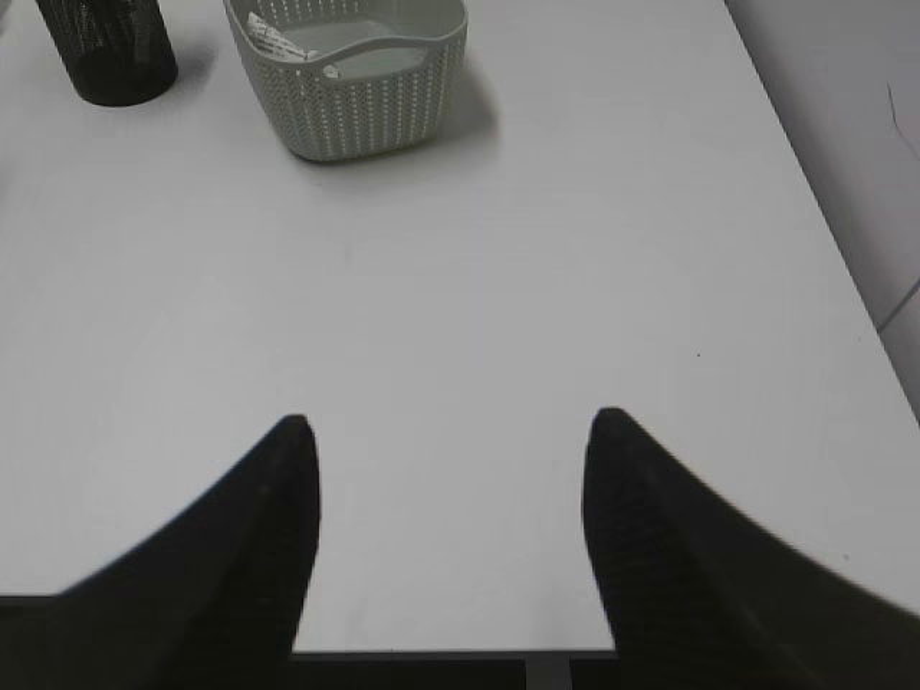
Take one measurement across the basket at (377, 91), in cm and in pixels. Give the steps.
Real size ≈ 13.2 cm
Opposite edges: (250, 81), (453, 81)
Apparent size = 453 - 250 = 203 px
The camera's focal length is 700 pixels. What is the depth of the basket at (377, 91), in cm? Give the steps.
Depth = focal length × real size / apparent size = 700 × 13.2 / 203 = 45.5 cm
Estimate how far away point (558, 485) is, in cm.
35.5
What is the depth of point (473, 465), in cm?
36.0
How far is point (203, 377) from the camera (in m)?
0.388
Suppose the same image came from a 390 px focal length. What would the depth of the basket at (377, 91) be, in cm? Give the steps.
Depth = focal length × real size / apparent size = 390 × 13.2 / 203 = 25.4 cm
